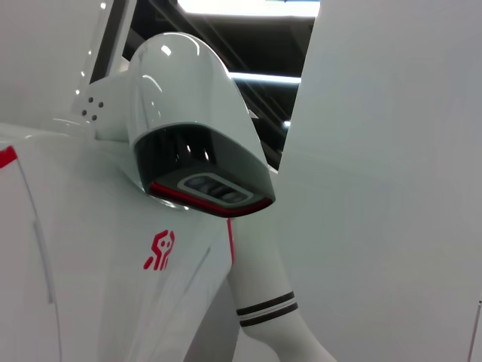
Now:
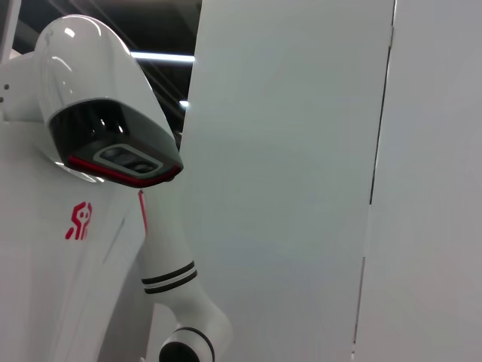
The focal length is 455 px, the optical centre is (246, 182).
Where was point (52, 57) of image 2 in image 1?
[143, 76]
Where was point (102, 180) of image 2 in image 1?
[187, 208]
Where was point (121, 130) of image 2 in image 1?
[208, 159]
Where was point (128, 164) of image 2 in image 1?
[215, 193]
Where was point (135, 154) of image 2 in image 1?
[222, 183]
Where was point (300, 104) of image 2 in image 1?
[413, 132]
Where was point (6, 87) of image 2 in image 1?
[100, 104]
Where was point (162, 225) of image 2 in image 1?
[249, 255]
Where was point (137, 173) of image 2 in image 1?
[224, 203]
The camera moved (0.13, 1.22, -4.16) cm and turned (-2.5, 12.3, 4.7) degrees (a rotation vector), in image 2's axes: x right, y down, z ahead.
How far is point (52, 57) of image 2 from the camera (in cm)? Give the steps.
Same point in image 1: (143, 76)
Lens distortion: small
Without the rotation = (143, 76) rotated by (2.5, -12.3, -4.7) degrees = (21, 59)
Disparity in x = 21 − 52 = -31 px
Pixels from centre = 21 − 246 = -225 px
Depth = (focal length × move right − pixels from centre × move ahead) / disparity = (455 × 0.13 − (-225) × (-4.16)) / (-31) = (59.15 − 936) / (-31) = -876.85 / (-31) = 28.3 cm
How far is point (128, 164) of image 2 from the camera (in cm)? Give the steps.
Same point in image 1: (215, 193)
Lens distortion: small
Without the rotation = (215, 193) rotated by (2.5, -12.3, -4.7) degrees = (114, 180)
Disparity in y = 180 − 164 = 16 px
Pixels from centre = 180 − 182 = -2 px
Depth = (focal length × move down − pixels from centre × move ahead) / disparity = (455 × 1.22 − (-2) × (-4.16)) / 16 = (555.1 − 8.32) / 16 = 546.78 / 16 = 34.2 cm
